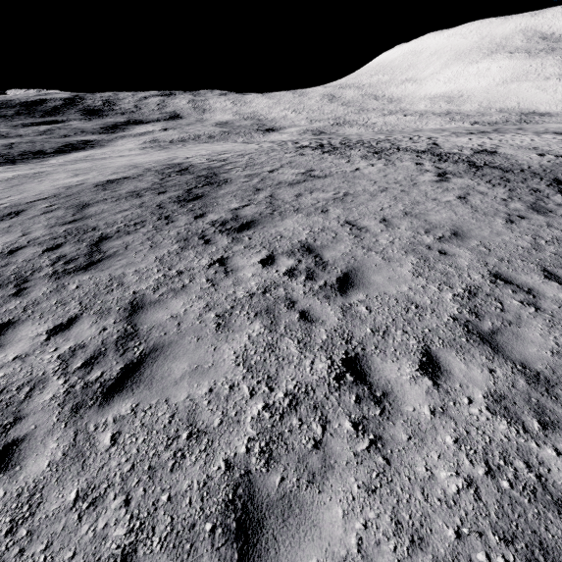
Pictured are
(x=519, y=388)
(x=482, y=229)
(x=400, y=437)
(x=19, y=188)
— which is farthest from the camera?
(x=19, y=188)

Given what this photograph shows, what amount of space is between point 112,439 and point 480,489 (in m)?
3.76

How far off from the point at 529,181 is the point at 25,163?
269 feet

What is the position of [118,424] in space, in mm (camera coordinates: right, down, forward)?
(-1895, 1657, 3664)

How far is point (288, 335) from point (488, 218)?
7.99m

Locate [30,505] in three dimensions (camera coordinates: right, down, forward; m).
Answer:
(-2.34, 2.09, 2.95)

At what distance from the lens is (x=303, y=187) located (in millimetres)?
13332

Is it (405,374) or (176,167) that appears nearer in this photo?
(405,374)

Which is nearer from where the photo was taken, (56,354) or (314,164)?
(56,354)

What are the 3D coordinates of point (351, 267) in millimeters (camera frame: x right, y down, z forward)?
(1535, -313, 6861)

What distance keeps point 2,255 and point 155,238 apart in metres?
3.76

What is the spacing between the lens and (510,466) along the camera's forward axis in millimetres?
3179

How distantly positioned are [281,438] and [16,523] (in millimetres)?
2504

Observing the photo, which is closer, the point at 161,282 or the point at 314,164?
the point at 161,282

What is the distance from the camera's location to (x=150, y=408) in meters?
3.84

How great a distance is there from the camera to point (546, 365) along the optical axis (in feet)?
14.1

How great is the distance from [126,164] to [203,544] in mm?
24171

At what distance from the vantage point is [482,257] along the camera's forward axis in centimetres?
713

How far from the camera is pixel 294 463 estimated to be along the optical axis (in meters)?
3.24

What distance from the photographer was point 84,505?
2939 mm

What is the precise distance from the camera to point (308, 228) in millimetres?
9023

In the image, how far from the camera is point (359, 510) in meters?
2.87

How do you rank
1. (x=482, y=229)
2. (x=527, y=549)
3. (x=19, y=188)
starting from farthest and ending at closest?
(x=19, y=188), (x=482, y=229), (x=527, y=549)
